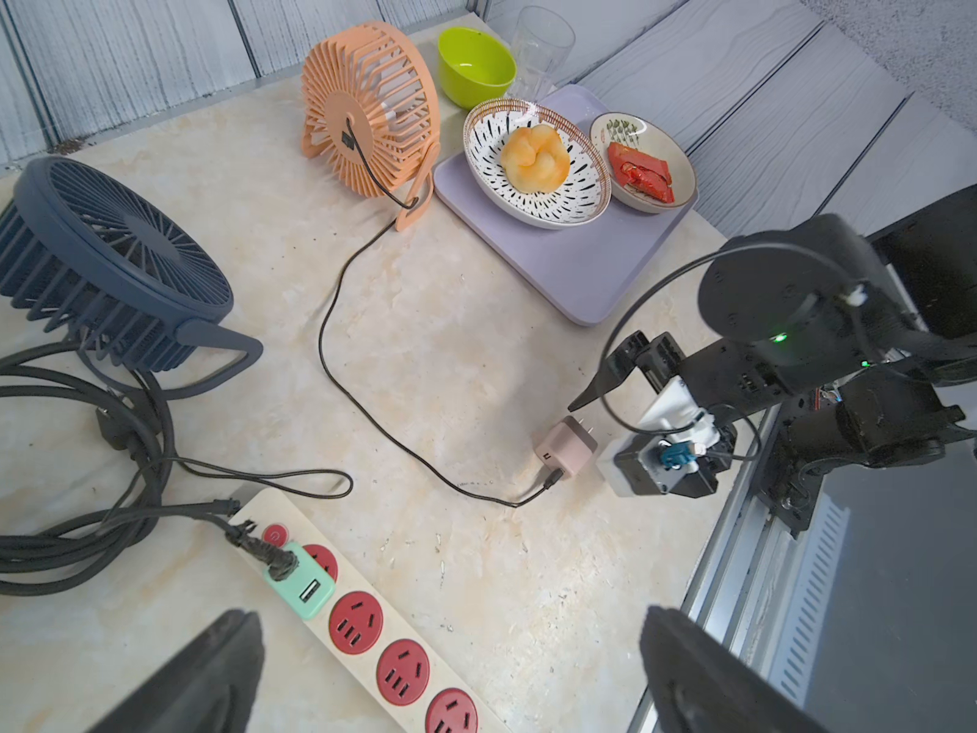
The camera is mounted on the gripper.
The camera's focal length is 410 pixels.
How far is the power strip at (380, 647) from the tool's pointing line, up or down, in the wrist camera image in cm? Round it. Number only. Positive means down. 19
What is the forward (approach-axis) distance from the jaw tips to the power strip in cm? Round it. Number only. 11
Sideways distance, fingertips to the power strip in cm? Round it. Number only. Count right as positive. -4
